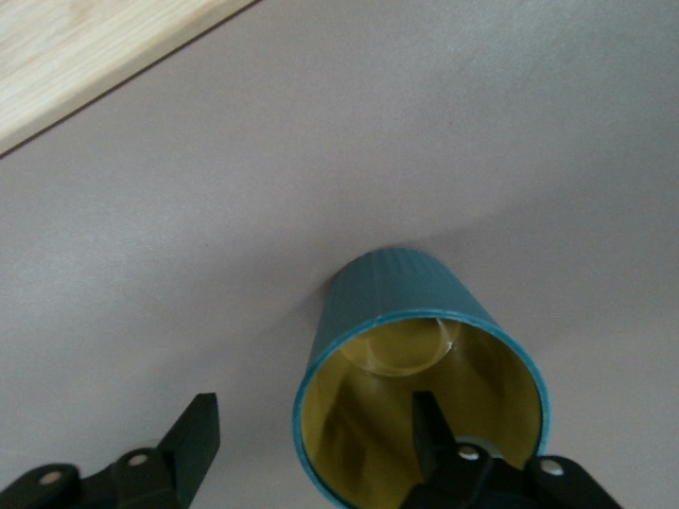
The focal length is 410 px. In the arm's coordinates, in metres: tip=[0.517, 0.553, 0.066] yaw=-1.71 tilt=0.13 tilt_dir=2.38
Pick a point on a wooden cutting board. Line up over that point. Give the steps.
Wooden cutting board: pixel (67, 50)
Going straight down, the gripper lands at: (315, 405)
Gap right in the picture ≈ -0.114 m
Gap up in the picture ≈ 0.145 m
Picture right, in the arm's axes = (cos(yaw), sin(yaw)) = (cos(-1.71), sin(-1.71)) = (-0.139, -0.990)
Picture up, in the arm's axes = (-sin(yaw), cos(yaw)) = (0.990, -0.139)
Move = gap right × picture right + gap up × picture up = -0.114 × (-0.139, -0.990) + 0.145 × (0.990, -0.139) = (0.159, 0.093) m
Goal = tip + move = (0.517, 0.553) + (0.159, 0.093) = (0.676, 0.646) m
Length of the move = √(0.159² + 0.093²) = 0.184 m
Lined up before the move (within 0.02 m)? 0.184 ≥ 0.02, so no
